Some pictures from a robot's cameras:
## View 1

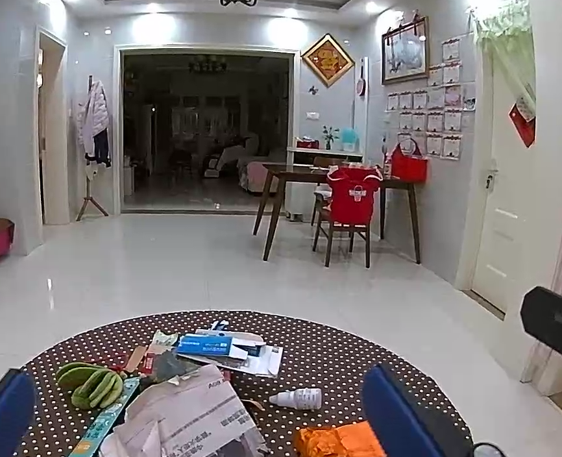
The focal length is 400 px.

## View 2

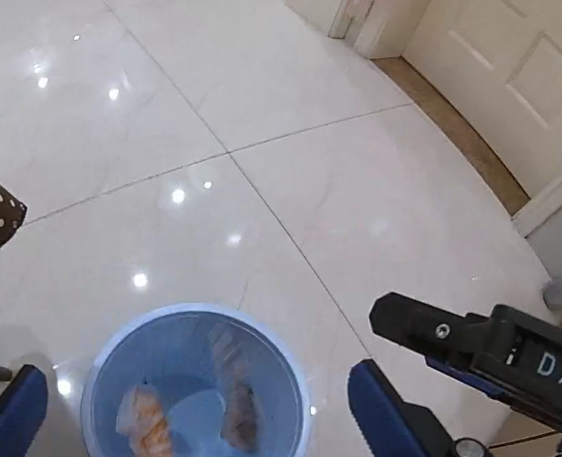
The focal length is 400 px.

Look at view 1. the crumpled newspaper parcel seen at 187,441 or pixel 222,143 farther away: Pixel 222,143
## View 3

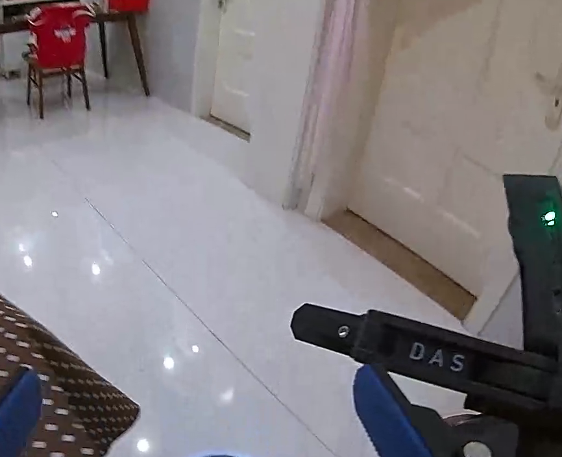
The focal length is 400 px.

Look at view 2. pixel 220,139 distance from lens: 0.98m
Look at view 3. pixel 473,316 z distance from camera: 1.46m
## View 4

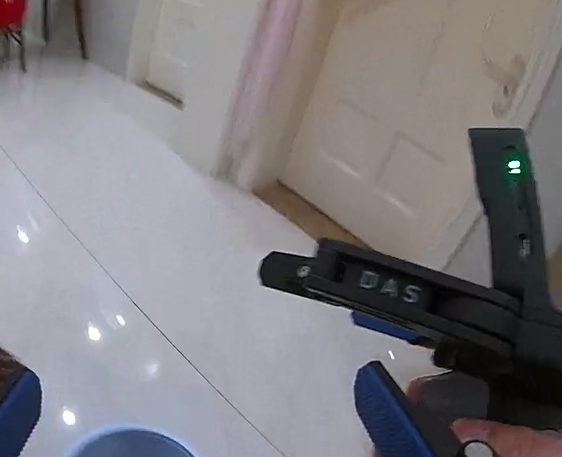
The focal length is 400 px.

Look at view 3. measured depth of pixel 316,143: 1.68m
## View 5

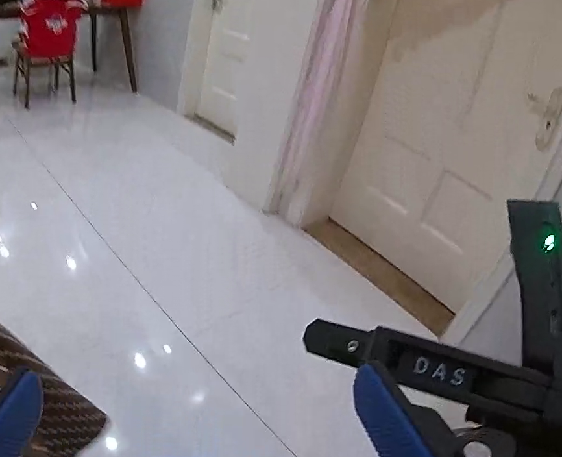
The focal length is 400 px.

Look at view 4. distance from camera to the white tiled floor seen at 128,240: 1.27m
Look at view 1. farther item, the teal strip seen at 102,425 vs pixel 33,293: Pixel 33,293
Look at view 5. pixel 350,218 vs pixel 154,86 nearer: Pixel 350,218
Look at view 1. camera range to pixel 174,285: 2.64m
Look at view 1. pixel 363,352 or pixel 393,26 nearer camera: Pixel 363,352
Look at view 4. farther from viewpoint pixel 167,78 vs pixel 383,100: Pixel 167,78
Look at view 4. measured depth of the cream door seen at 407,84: 1.51m
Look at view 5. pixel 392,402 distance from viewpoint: 0.09m
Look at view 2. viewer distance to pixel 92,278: 0.68m
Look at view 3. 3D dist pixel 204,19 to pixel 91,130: 1.08m
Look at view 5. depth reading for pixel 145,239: 1.46m
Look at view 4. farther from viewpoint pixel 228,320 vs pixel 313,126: Pixel 313,126
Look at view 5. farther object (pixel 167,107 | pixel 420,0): Pixel 167,107
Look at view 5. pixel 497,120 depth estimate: 1.36m
